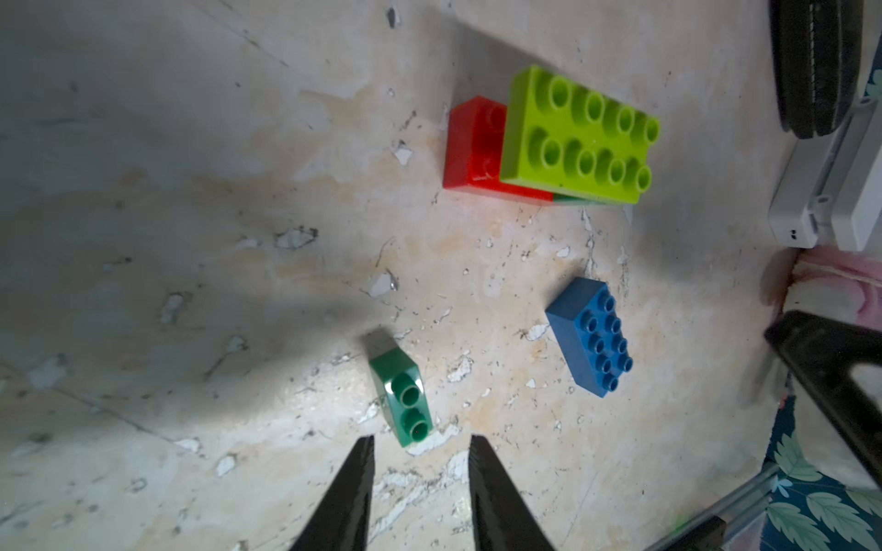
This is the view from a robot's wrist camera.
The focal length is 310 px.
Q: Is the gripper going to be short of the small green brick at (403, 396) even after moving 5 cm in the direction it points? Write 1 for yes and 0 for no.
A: 0
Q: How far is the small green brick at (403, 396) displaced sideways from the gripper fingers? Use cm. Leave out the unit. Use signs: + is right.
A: -0.9
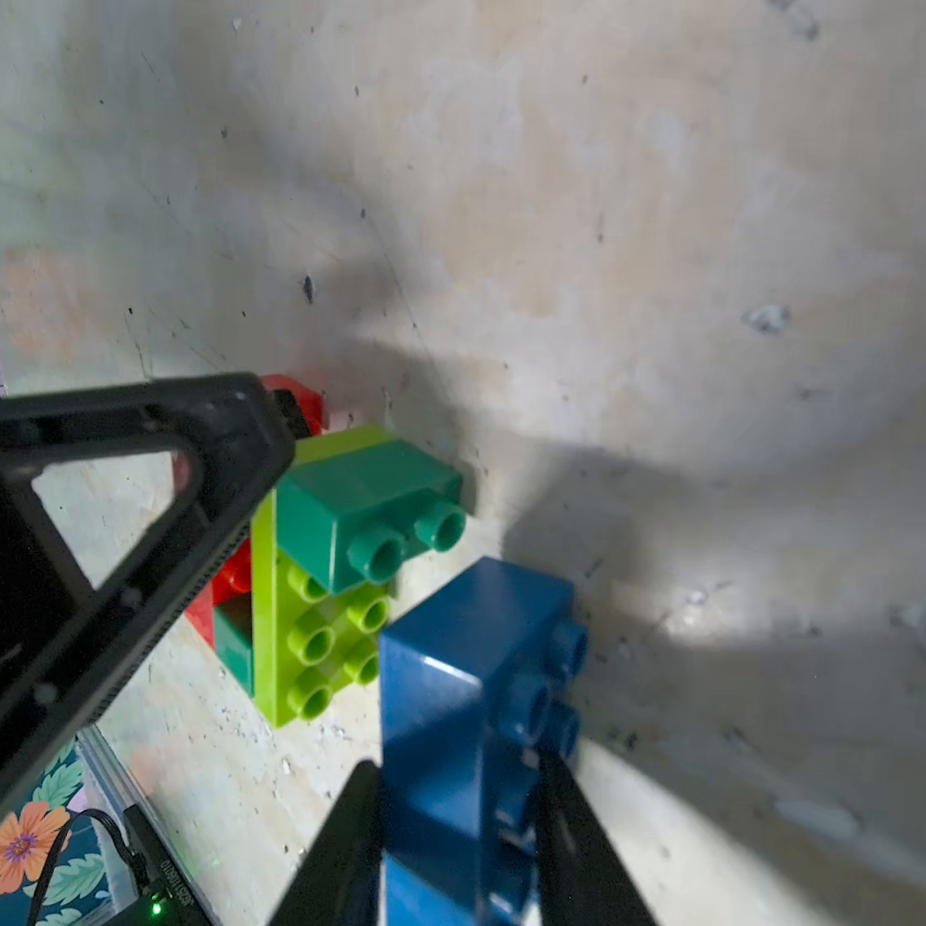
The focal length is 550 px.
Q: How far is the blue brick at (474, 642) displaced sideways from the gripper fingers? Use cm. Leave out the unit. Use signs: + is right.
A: 0.4
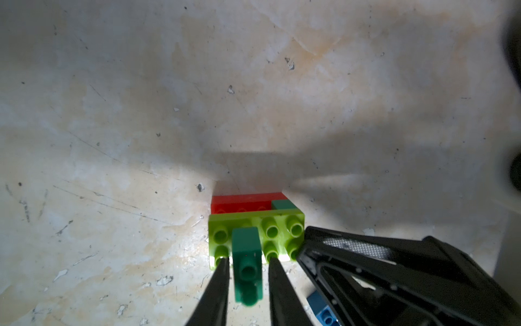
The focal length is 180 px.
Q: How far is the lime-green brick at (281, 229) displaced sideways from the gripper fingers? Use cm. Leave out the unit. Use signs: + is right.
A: 1.9
